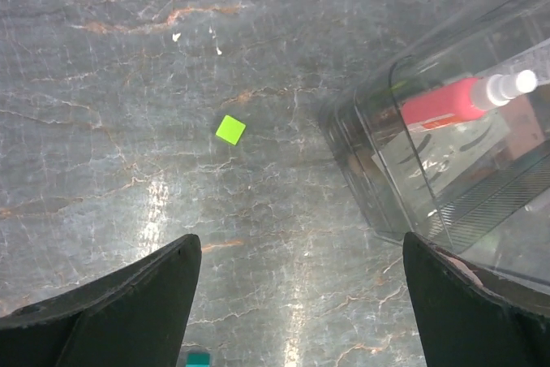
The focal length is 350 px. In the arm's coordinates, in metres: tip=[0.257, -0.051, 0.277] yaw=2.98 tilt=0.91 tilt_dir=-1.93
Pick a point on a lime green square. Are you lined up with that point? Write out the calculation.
Lime green square: pixel (231, 129)
Going straight down, the gripper lands at: (244, 213)
Error right in the image ≈ -0.015 m
Error up in the image ≈ 0.093 m
Image right, in the arm's axes = (cos(yaw), sin(yaw)) = (cos(2.98), sin(2.98)) = (-0.987, 0.161)
Image up, in the arm's axes = (-sin(yaw), cos(yaw)) = (-0.161, -0.987)
Move = error right * image right + error up * image up = -0.015 * (-0.987, 0.161) + 0.093 * (-0.161, -0.987) = (0.000, -0.094) m
Goal = tip + move = (0.257, -0.051) + (0.000, -0.094) = (0.257, -0.145) m
Distance to move = sqrt(0.000^2 + (-0.094)^2) = 0.094 m
Lined up (within 0.02 m)? 0.094 >= 0.02, so no
